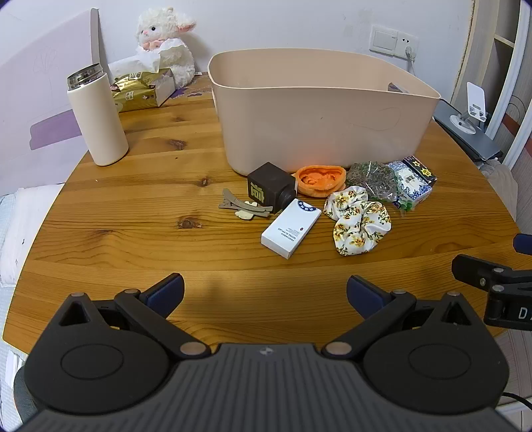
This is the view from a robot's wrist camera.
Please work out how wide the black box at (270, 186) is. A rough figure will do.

~5 cm.

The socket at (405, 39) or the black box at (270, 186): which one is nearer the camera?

The black box.

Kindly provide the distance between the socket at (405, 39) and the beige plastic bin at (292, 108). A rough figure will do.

~67 cm.

